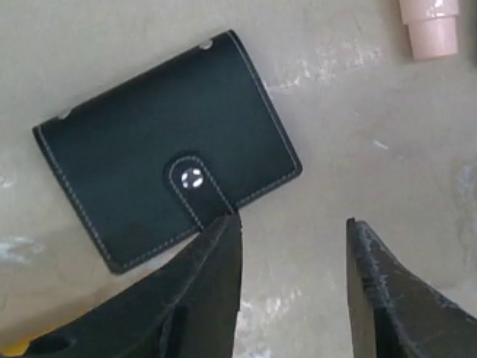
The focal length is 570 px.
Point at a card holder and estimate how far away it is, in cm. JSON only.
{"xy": [163, 154], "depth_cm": 26.4}
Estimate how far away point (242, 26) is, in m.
0.293
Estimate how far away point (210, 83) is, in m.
0.271
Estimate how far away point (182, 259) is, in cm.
11.0
